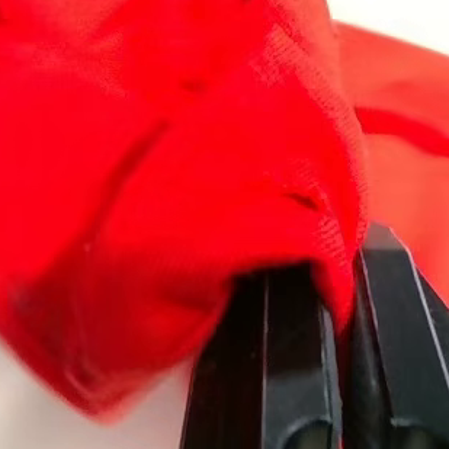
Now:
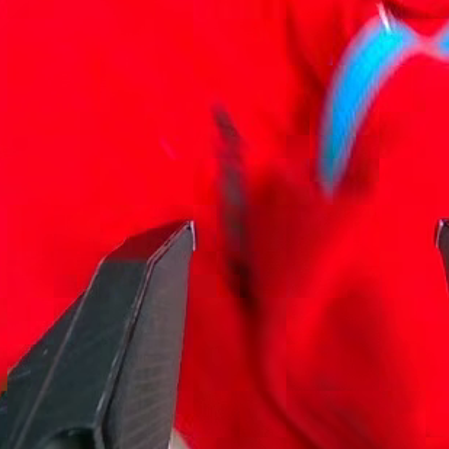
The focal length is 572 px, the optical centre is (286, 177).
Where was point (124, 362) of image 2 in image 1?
on the gripper
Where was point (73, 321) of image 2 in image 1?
on the gripper
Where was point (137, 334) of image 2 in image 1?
on the gripper
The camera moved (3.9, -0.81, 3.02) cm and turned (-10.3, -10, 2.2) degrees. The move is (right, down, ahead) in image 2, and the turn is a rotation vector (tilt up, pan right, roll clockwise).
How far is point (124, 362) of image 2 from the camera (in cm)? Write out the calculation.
Same point in image 1: it moves with the camera, so can't triangulate
Depth ≈ 6.3 cm
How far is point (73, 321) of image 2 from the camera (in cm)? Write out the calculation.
Same point in image 1: it moves with the camera, so can't triangulate
Depth ≈ 6.7 cm
